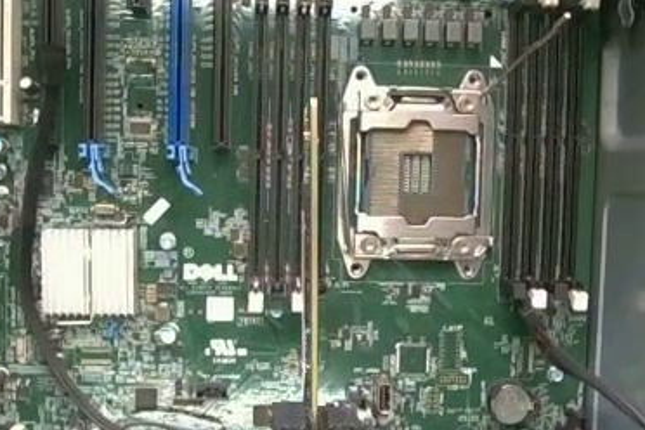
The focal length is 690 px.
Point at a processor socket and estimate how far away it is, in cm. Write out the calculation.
Pixel: (415, 143)
Endpoints: (414, 258), (417, 87)
Span in pixels = √((417 - 414)² + (258 - 87)²) = 171 px
Physical span ≈ 8.4 cm
Depth = focal length · physical span / span in pixels = 690 · 8.4 / 171 = 33.9 cm
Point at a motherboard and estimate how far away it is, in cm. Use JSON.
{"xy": [361, 198], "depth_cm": 33.6}
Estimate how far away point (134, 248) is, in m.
0.331
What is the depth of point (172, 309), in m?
0.338
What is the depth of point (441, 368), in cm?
34.5
